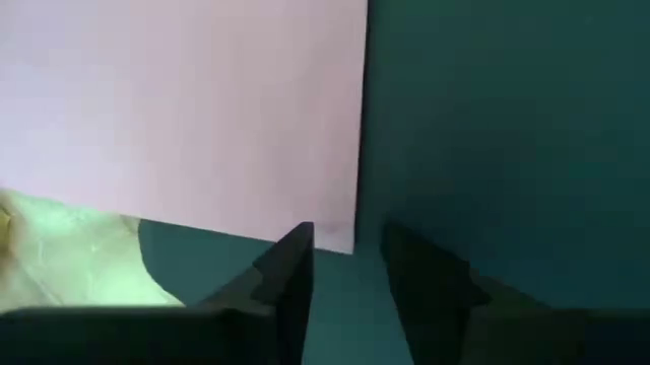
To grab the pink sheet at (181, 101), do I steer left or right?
left

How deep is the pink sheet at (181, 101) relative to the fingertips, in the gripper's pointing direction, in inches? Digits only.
1.7

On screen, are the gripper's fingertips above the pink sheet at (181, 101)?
no

